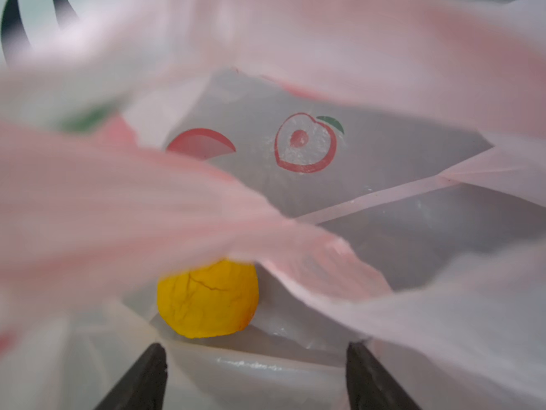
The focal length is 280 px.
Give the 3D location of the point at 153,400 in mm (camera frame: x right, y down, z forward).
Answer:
(-35, 53, 81)

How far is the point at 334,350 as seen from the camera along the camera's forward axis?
0.193 meters

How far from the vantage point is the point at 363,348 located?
0.088 metres

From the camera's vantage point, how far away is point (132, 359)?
0.731 feet

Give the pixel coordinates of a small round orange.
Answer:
(208,305)

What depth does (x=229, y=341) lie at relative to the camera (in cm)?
21.3

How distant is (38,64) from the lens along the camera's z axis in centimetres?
25.1

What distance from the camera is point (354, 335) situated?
7.62 inches

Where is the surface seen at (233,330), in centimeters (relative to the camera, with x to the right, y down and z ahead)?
(-2.7, 7.9, 19.0)

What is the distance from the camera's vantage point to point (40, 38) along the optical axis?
0.355m

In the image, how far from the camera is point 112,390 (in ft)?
0.229
